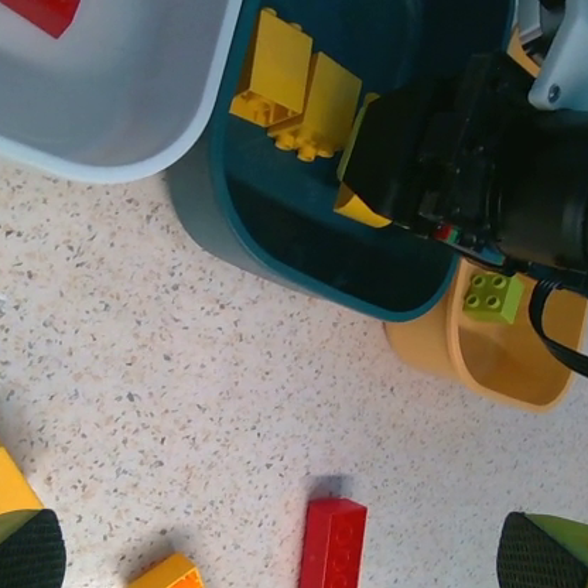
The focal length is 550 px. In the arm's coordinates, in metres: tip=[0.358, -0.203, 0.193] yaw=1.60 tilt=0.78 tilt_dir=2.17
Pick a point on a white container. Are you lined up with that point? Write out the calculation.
White container: pixel (105, 99)
Going straight down, the gripper lands at: (13, 391)
Gap right in the picture ≈ 0.042 m
Gap up in the picture ≈ 0.129 m
Picture right, in the arm's axes = (cos(yaw), sin(yaw)) = (cos(1.60), sin(1.60)) = (-0.029, 1.000)
Picture up, in the arm's axes = (-sin(yaw), cos(yaw)) = (-1.000, -0.029)
Move = gap right * picture right + gap up * picture up = 0.042 * (-0.029, 1.000) + 0.129 * (-1.000, -0.029) = (-0.130, 0.038) m
New position = tip + move = (0.358, -0.203) + (-0.130, 0.038) = (0.228, -0.165) m
Length of the move = sqrt((-0.130)^2 + 0.038^2) = 0.135 m
Lined up (within 0.02 m)? 0.135 >= 0.02, so no
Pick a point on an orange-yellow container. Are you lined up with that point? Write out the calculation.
Orange-yellow container: pixel (499, 373)
Going straight down, the gripper lands at: (13, 391)
Gap right in the picture ≈ 0.344 m
Gap up in the picture ≈ -0.020 m, after correcting for the viewing angle (in raw pixels, the point is above the landing spot)
Picture right, in the arm's axes = (cos(yaw), sin(yaw)) = (cos(1.60), sin(1.60)) = (-0.029, 1.000)
Picture up, in the arm's axes = (-sin(yaw), cos(yaw)) = (-1.000, -0.029)
Move = gap right * picture right + gap up * picture up = 0.344 * (-0.029, 1.000) + (-0.020) * (-1.000, -0.029) = (0.010, 0.345) m
New position = tip + move = (0.358, -0.203) + (0.010, 0.345) = (0.368, 0.142) m
Length of the move = sqrt(0.010^2 + 0.345^2) = 0.345 m
Lined up (within 0.02 m)? 0.345 >= 0.02, so no
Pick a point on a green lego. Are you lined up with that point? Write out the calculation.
Green lego: pixel (492, 293)
Going straight down, the gripper lands at: (13, 391)
Gap right in the picture ≈ 0.319 m
Gap up in the picture ≈ 0.042 m
Picture right, in the arm's axes = (cos(yaw), sin(yaw)) = (cos(1.60), sin(1.60)) = (-0.029, 1.000)
Picture up, in the arm's axes = (-sin(yaw), cos(yaw)) = (-1.000, -0.029)
Move = gap right * picture right + gap up * picture up = 0.319 * (-0.029, 1.000) + 0.042 * (-1.000, -0.029) = (-0.051, 0.318) m
New position = tip + move = (0.358, -0.203) + (-0.051, 0.318) = (0.307, 0.115) m
Length of the move = sqrt((-0.051)^2 + 0.318^2) = 0.322 m
Lined up (within 0.02 m)? 0.322 >= 0.02, so no
